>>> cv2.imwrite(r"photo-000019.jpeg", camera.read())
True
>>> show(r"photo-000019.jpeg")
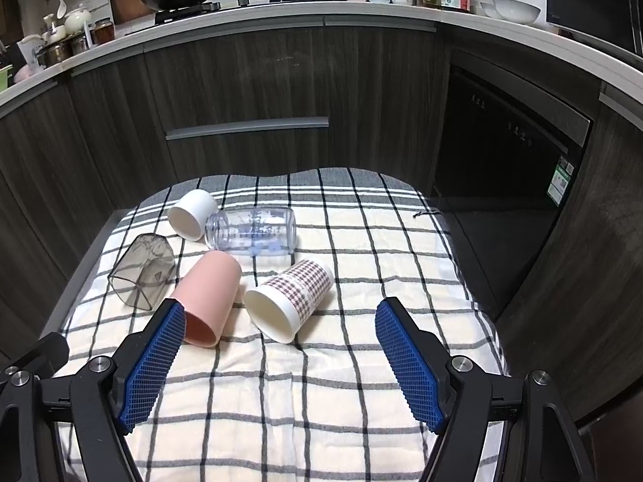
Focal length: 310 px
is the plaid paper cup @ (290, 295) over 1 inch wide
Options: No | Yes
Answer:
Yes
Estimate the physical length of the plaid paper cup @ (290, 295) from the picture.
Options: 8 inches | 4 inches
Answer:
4 inches
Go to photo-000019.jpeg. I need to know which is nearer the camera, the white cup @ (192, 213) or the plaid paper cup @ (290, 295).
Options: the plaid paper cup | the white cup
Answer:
the plaid paper cup
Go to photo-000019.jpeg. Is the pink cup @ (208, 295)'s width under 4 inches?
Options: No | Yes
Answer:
Yes
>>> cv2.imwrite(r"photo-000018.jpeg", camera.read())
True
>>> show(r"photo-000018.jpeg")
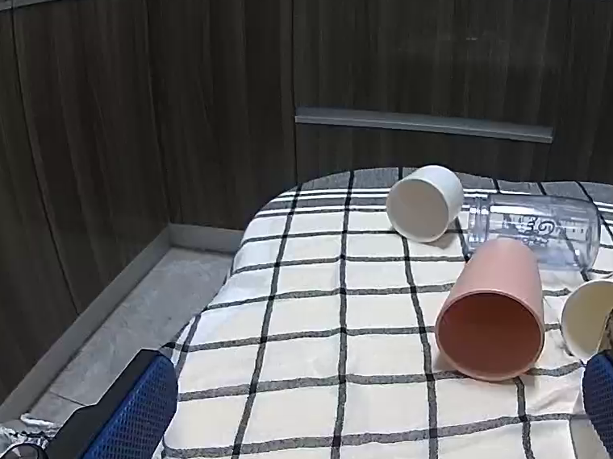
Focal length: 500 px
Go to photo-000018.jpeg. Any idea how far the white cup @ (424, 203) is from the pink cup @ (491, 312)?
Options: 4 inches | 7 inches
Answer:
7 inches
